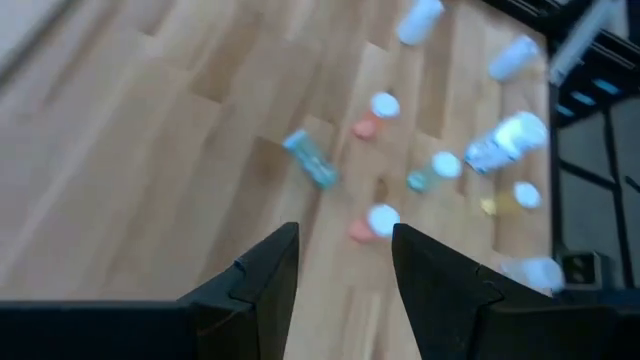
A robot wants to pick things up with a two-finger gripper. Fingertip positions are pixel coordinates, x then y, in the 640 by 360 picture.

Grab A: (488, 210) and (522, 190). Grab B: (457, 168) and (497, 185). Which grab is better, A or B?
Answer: A

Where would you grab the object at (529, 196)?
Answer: [[499, 182], [515, 220]]

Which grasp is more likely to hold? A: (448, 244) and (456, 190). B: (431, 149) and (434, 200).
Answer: B

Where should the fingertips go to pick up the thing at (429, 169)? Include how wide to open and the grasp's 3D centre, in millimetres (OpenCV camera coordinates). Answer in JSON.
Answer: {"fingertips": [[420, 154], [442, 192]], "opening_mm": 48, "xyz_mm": [121, -10, 360]}

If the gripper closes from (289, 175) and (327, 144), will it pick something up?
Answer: Yes

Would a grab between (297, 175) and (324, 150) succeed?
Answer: Yes

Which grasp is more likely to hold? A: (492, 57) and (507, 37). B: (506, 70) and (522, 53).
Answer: B

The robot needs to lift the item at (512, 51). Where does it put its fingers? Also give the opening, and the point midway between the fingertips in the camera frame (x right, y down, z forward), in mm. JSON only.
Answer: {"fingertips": [[502, 39], [518, 78]], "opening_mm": 67, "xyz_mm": [277, -182, 471]}

